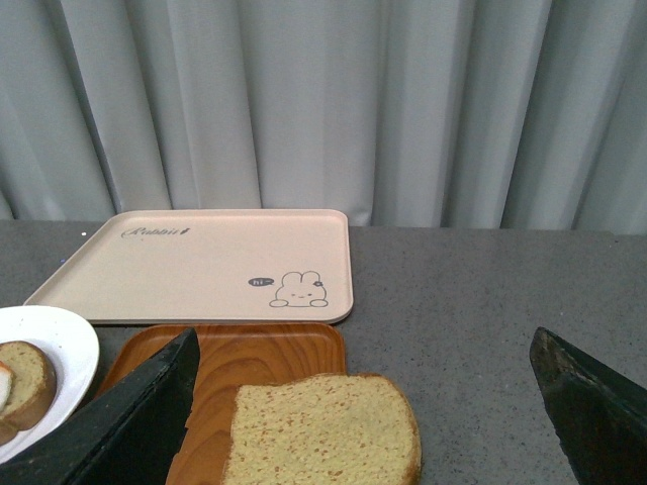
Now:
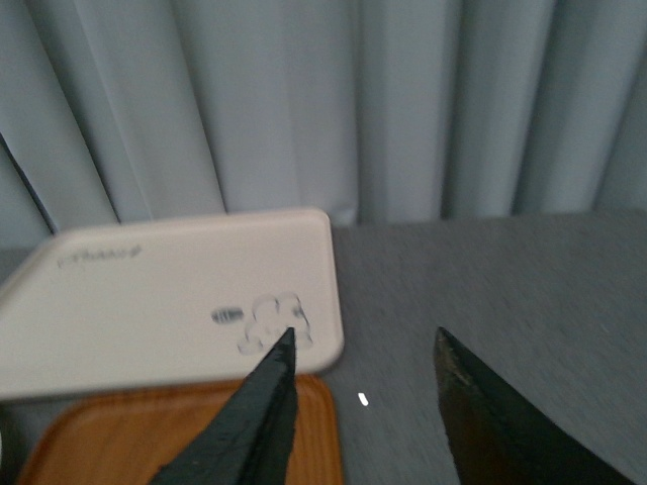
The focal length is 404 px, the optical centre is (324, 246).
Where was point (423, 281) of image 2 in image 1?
[420, 270]
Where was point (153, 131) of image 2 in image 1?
[213, 134]
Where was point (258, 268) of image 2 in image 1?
[286, 250]
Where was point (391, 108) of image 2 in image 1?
[405, 131]
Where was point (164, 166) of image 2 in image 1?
[217, 163]
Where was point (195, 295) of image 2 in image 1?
[235, 266]
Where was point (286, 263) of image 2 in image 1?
[310, 248]
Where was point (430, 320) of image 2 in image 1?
[423, 298]
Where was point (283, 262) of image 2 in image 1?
[307, 247]
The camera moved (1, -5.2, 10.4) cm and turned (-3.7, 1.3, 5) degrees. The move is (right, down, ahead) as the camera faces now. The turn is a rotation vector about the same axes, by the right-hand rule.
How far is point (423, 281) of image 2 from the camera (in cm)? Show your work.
Same point in image 1: (420, 270)
Lens distortion: small
Without the rotation = (420, 270) rotated by (3.7, -1.3, -5) degrees = (411, 236)
Shift in y = 236 - 281 = -45 px
Pixels from centre = 236 - 246 = -10 px
Depth = (focal length * move down - pixels from centre * move ahead) / shift = (404 * (-5.2) - (-10) * 10.4) / (-45) = (-2100.8 - (-104)) / (-45) = -1996.8 / (-45) = 44.4 cm
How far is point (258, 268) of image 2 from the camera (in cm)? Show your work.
Same point in image 1: (286, 250)
Lens distortion: small
Without the rotation = (286, 250) rotated by (3.7, -1.3, -5) degrees = (276, 228)
Shift in y = 228 - 268 = -40 px
Pixels from centre = 228 - 246 = -18 px
Depth = (focal length * move down - pixels from centre * move ahead) / shift = (404 * (-5.2) - (-18) * 10.4) / (-40) = (-2100.8 - (-187.2)) / (-40) = -1913.6 / (-40) = 47.8 cm
